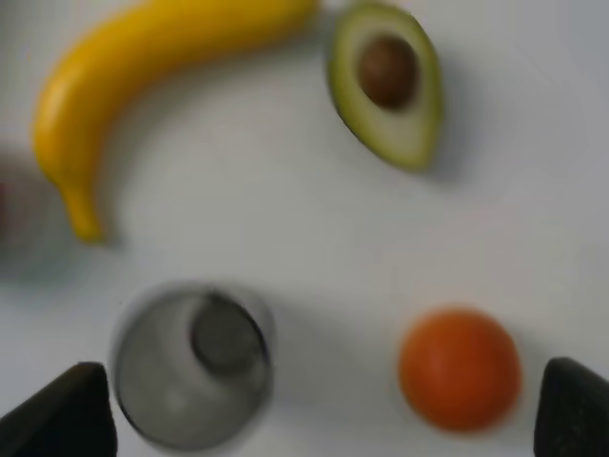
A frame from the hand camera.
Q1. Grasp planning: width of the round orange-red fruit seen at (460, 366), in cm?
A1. My estimate is 6.7 cm.

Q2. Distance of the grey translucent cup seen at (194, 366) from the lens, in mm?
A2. 299 mm from the camera.

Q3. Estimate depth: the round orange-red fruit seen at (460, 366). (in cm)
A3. 31.4 cm from the camera.

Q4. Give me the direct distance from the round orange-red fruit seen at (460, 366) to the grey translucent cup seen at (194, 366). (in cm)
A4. I get 14.1 cm.

